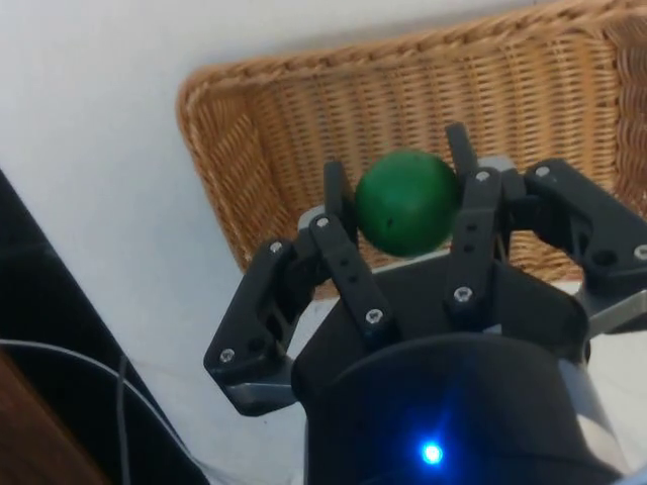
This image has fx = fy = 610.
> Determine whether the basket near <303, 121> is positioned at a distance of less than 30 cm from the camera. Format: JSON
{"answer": false}
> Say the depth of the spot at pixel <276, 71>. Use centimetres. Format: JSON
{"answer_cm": 35.3}
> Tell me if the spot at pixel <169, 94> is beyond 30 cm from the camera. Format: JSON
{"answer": true}
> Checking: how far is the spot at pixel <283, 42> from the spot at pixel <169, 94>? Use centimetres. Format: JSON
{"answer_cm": 9.6}
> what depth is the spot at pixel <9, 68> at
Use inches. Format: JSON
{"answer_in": 17.6}
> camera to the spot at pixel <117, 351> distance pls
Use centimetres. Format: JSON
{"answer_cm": 72.1}
